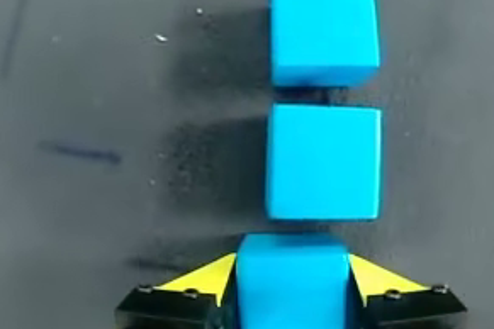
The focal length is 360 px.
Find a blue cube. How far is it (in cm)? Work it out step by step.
Location: (326, 44)
Endpoints: (272, 27), (376, 27)
Size in pixels = 376 - 272 = 104 px
Physical size ≈ 2.9 cm
Depth = focal length × physical size / size in pixels = 360 × 2.9 / 104 = 10.0 cm
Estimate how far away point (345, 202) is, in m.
0.093
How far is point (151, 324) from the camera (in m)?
0.064
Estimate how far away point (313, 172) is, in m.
0.092
